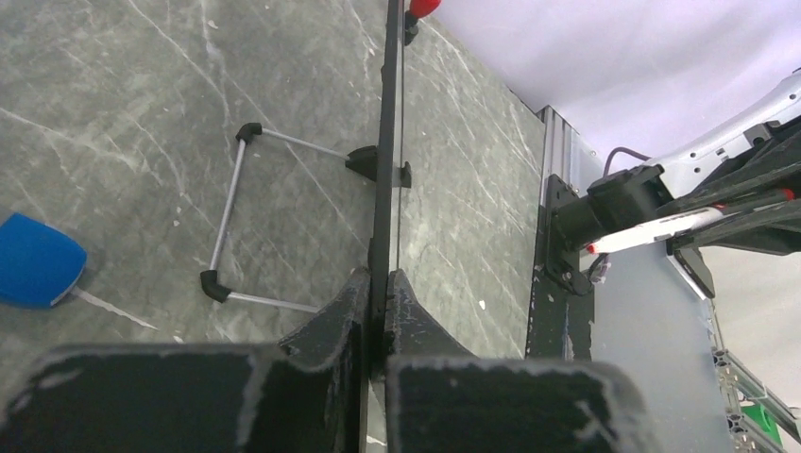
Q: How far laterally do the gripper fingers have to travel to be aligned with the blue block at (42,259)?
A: Left by 190 millimetres
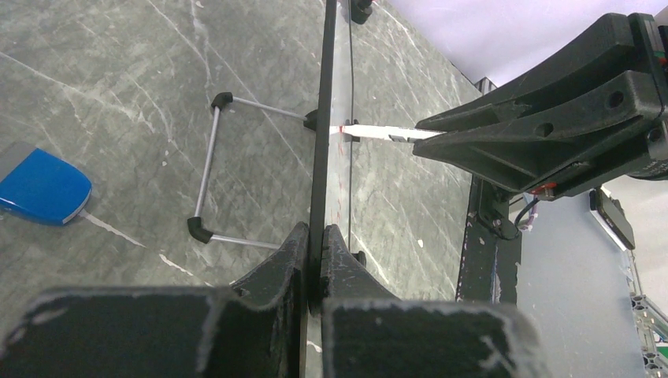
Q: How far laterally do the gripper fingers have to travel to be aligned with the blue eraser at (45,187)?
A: Left by 187 millimetres
